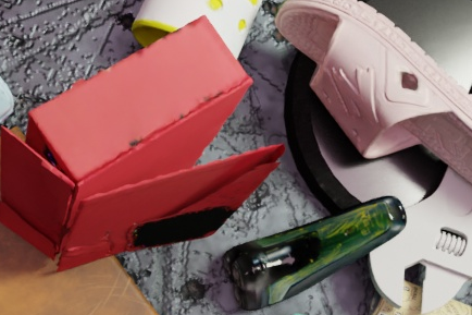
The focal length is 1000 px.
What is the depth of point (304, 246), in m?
0.731
